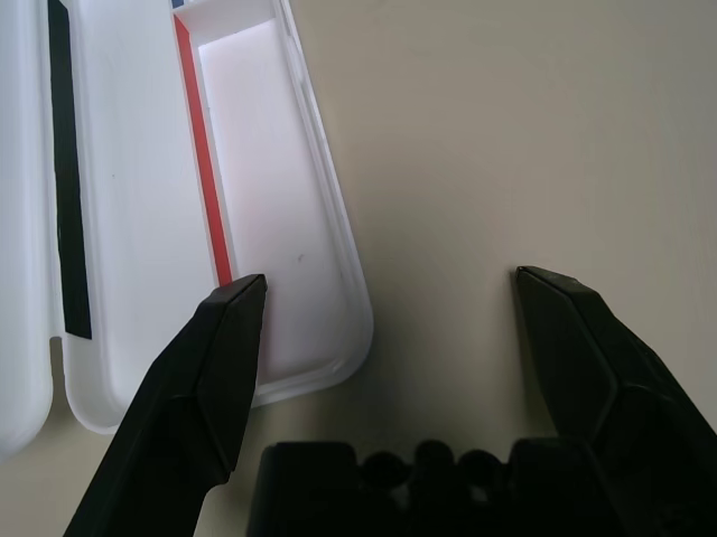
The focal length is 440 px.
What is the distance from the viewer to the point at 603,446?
3.10 inches

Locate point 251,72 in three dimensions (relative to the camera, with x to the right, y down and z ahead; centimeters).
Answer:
(-3.7, -6.9, 15.2)

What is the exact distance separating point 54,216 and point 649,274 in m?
0.171

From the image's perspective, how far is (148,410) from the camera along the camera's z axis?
7.3cm

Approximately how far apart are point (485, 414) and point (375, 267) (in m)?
0.048

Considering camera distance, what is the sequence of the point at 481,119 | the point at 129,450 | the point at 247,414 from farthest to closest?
the point at 481,119 → the point at 247,414 → the point at 129,450

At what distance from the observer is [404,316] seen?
4.76 inches

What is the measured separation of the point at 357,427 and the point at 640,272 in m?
0.084

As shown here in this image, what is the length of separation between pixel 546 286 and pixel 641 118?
6.3cm

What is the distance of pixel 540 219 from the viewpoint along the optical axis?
0.121m

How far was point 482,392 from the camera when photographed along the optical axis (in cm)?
11.3

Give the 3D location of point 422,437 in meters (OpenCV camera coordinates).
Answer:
(0.017, 0.043, 0.114)

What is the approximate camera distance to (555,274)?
11.0 cm

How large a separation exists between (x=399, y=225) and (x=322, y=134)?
0.131ft

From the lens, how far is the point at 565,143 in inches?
4.95

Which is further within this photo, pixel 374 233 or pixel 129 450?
pixel 374 233

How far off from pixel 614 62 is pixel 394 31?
0.067 meters

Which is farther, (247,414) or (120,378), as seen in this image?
(120,378)

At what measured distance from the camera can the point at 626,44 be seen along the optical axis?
0.131m

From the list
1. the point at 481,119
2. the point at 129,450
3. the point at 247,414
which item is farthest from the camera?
the point at 481,119

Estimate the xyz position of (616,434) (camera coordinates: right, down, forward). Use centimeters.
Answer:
(4.5, 2.9, 7.7)

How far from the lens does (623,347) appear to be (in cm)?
8.1
